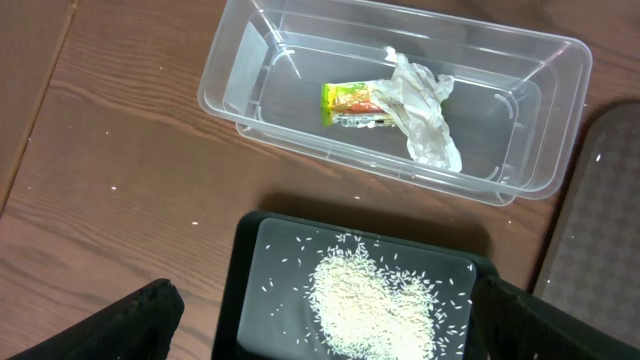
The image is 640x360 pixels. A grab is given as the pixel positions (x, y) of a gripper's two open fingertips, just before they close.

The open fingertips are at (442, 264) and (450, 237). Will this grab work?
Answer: Yes

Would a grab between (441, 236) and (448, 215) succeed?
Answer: No

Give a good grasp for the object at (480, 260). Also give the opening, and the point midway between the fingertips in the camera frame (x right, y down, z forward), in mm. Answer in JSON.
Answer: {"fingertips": [[455, 264], [462, 242]], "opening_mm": 25, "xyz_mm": [146, 78, 347]}

